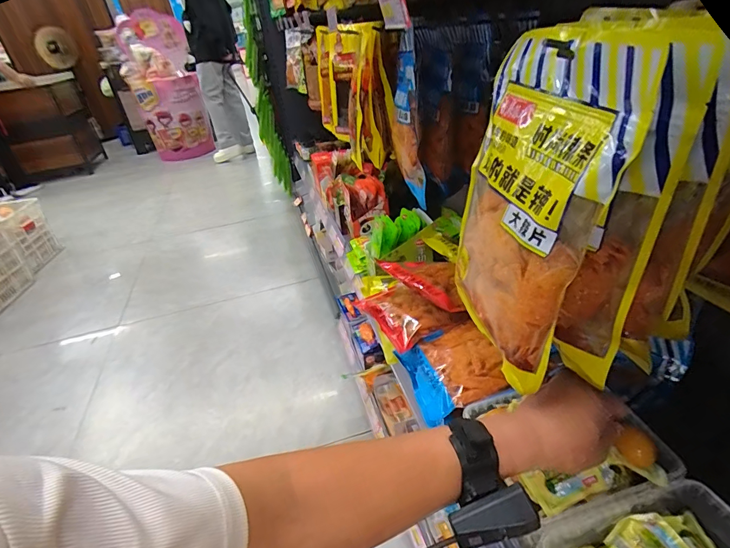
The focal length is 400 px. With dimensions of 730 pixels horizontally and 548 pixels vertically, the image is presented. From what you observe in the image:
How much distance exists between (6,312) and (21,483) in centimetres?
192.0

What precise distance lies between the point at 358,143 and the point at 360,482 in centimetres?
73.4

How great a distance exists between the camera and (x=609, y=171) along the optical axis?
27.0 centimetres

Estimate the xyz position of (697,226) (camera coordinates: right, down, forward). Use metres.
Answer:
(0.254, -0.037, 0.303)

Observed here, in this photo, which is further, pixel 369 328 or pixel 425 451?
pixel 369 328

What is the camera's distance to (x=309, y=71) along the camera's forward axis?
153.7 cm

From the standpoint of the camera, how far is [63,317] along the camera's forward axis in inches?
62.43

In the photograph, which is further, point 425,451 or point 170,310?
point 170,310

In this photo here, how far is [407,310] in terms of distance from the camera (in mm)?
707

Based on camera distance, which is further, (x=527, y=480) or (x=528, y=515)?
(x=527, y=480)

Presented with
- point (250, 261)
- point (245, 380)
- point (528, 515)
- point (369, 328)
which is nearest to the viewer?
point (528, 515)

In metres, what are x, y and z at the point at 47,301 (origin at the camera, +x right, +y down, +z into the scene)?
(-1.359, 0.119, 1.703)

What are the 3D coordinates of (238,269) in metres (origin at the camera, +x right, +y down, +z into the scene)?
(-0.573, -0.021, 1.798)

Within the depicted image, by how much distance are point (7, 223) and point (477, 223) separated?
2239 millimetres

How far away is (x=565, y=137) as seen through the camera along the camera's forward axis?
12.29 inches

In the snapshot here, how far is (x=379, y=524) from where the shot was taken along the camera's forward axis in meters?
0.325

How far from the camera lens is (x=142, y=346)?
54.85 inches

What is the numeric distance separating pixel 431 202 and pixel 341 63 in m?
0.414

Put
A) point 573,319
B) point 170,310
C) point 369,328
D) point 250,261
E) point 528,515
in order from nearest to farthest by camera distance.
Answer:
point 528,515 → point 573,319 → point 369,328 → point 170,310 → point 250,261

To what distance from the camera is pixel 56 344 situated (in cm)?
141.4

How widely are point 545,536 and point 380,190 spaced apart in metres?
0.853

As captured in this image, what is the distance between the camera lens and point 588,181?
0.923ft

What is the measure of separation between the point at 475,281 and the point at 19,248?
222.4cm
